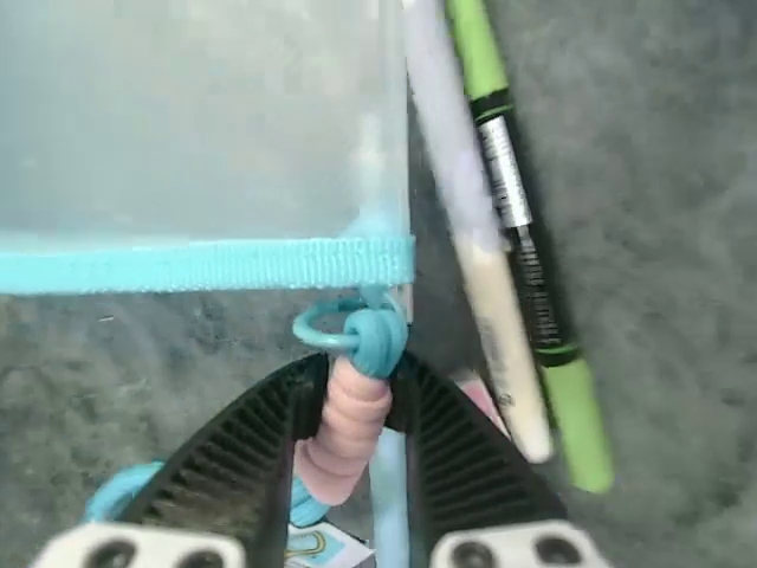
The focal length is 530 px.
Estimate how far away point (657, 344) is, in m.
0.157
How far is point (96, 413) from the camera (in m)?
0.159
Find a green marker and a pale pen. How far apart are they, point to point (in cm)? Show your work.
Green marker: at (521, 238), depth ≈ 14.5 cm
Pale pen: at (466, 238), depth ≈ 14.8 cm
Offset in the image plane ≈ 1.4 cm
Depth offset = 14.8 - 14.5 = 0.3 cm
Total distance = √(offset in the image plane² + depth offset²) = √(1.4² + 0.3²) = 1.4 cm
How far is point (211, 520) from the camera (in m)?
0.081
